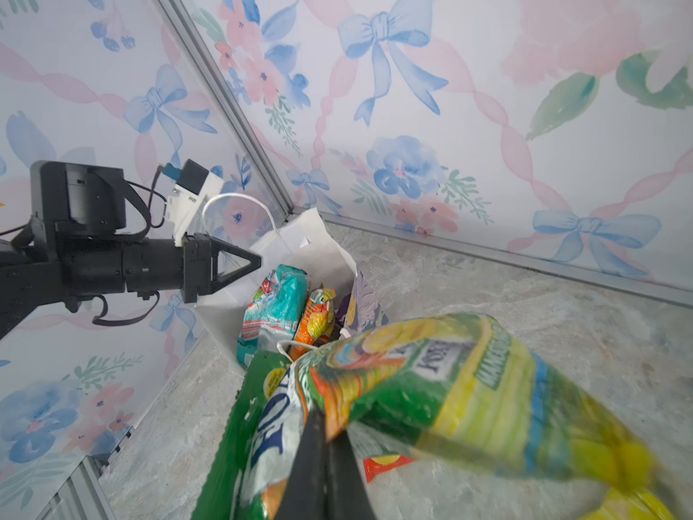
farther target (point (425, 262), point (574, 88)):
Point (425, 262)
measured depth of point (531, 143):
42.9 centimetres
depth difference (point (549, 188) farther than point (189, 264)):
15.4 centimetres
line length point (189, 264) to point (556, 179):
50.9 centimetres
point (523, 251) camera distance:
57.3 centimetres
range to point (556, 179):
44.8 centimetres
